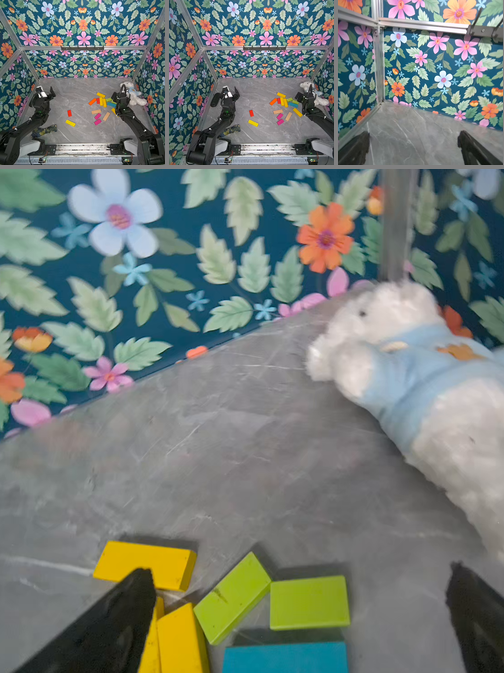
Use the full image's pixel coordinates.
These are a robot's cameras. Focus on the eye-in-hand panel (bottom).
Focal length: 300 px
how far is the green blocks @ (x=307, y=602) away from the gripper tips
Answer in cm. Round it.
16 centimeters

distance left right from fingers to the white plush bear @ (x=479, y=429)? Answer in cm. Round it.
right by 12 centimeters

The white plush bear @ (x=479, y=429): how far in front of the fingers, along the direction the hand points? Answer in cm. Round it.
10 centimeters

